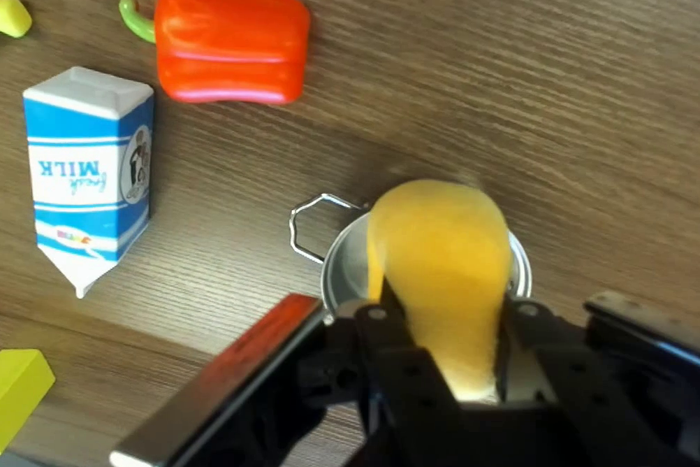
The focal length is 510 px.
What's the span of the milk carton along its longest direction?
Around 9.5 centimeters
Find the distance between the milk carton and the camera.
Around 20.5 centimeters
